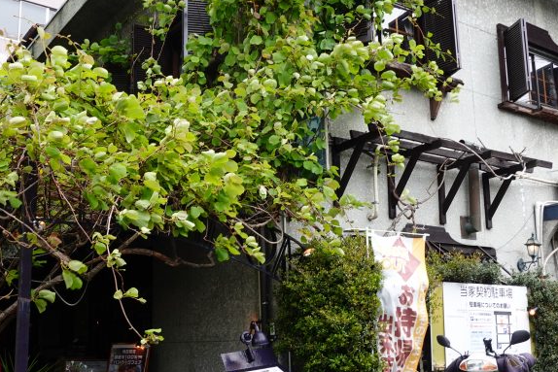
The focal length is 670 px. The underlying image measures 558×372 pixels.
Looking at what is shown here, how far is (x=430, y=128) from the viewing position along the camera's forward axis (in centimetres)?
975

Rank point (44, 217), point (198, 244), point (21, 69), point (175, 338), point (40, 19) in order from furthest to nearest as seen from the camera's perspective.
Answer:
point (40, 19), point (175, 338), point (198, 244), point (44, 217), point (21, 69)

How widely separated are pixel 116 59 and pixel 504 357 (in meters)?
7.77

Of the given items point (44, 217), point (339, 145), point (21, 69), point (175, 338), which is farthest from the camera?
point (175, 338)

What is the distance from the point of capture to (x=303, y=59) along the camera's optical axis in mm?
7302

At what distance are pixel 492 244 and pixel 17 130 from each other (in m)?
7.49

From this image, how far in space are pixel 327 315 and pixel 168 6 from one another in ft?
16.7

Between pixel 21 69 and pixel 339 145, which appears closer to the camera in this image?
pixel 21 69

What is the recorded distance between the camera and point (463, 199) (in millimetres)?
10125

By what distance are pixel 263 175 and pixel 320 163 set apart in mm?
1627

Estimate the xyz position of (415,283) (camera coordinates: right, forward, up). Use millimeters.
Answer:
(1624, 7911, -1156)

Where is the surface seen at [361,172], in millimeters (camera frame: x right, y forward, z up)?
(1083, 8837, 176)

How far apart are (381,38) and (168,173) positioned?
190 inches

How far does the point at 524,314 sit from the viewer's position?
29.7 feet

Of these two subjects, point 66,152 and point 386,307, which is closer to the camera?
point 66,152

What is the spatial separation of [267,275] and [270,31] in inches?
120

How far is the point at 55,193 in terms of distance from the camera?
618cm

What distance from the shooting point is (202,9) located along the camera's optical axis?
30.5ft

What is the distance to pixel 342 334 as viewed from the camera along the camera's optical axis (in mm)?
7061

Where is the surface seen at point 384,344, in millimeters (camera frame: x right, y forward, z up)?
(1197, 7525, -1797)

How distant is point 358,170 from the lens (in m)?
8.80

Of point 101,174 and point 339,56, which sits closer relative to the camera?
point 101,174

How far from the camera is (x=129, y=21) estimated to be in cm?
1251
